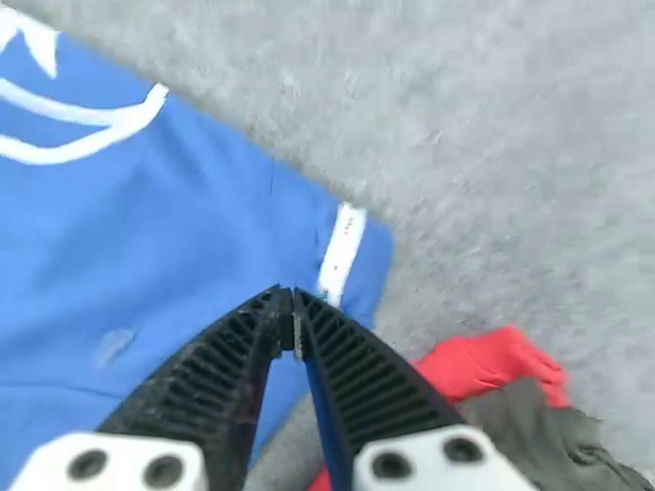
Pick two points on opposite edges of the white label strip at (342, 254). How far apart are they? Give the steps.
Physical size ≈ 1.4 cm
Edges: (326, 250), (354, 258)
Size in the image = sqrt((354 - 326)^2 + (258 - 250)^2) = 29 px
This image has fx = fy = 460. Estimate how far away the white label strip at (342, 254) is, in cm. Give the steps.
Distance = focal length * physical size / size in the image = 460 * 1.4 / 29 = 22.2 cm
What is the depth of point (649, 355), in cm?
28.5
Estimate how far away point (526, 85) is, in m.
0.23
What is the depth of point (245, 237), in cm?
20.6
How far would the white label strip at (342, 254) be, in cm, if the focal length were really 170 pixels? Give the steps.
Distance = focal length * physical size / size in the image = 170 * 1.4 / 29 = 8.2 cm
